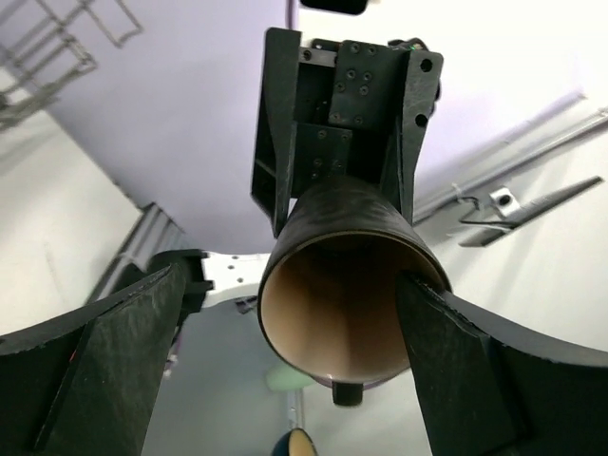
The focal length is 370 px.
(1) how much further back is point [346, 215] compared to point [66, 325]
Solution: 4.0 cm
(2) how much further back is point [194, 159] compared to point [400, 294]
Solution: 57.0 cm
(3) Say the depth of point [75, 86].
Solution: 62.4 cm
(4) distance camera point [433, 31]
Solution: 64.2 cm
